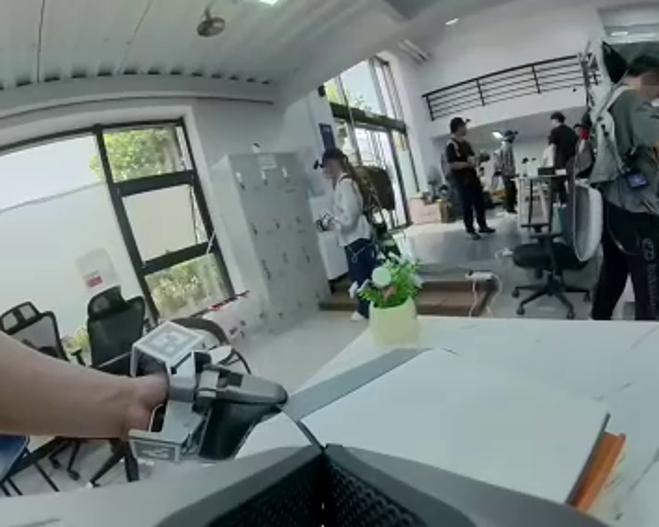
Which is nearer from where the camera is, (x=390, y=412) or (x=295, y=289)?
(x=390, y=412)

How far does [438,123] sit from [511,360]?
6.535 metres

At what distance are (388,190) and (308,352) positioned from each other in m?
3.289

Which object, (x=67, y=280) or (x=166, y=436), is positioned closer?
(x=166, y=436)

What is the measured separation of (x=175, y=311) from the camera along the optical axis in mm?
2836

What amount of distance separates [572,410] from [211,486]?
29.0cm

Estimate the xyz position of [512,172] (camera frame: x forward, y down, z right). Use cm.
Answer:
(449.9, -171.3, 321.9)

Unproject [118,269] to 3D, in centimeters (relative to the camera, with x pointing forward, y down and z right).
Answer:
(236.6, -0.9, -203.3)

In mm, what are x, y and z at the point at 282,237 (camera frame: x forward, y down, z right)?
(3003, -283, -503)

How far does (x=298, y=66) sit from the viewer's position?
319.1cm

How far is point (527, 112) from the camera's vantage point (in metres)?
5.030

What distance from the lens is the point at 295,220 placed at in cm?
315.5

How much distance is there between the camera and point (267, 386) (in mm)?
317

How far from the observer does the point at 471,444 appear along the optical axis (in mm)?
187

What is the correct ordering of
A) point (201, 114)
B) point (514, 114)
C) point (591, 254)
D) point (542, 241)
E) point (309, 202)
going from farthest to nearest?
point (514, 114) → point (309, 202) → point (201, 114) → point (542, 241) → point (591, 254)

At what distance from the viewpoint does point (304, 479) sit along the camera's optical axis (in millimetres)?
76

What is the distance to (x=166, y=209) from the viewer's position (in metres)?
2.822

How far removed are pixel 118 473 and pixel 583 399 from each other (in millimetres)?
2118

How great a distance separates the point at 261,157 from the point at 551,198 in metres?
2.977

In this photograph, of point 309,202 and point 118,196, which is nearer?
point 118,196

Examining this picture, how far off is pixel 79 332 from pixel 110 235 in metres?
0.954

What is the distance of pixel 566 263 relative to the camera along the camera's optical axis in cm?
171.3

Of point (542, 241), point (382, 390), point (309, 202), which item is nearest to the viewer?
point (382, 390)
